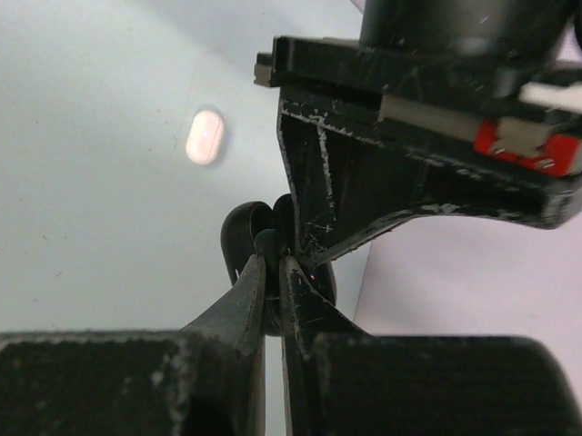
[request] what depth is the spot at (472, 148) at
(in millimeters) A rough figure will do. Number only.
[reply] 98
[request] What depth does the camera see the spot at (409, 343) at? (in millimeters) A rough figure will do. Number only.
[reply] 35
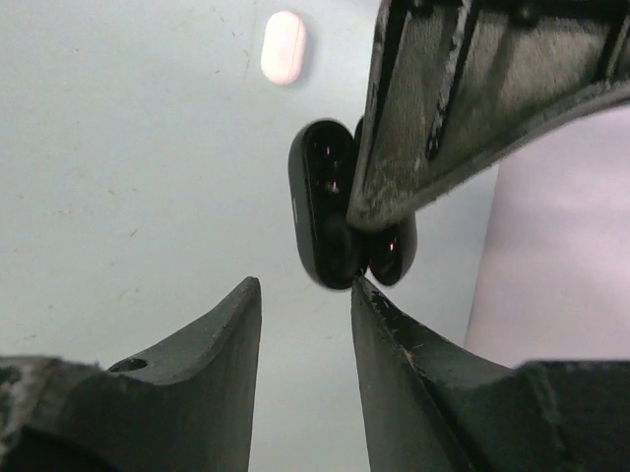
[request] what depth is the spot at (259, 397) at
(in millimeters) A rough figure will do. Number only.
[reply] 429
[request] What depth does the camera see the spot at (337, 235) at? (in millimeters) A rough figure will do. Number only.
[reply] 158
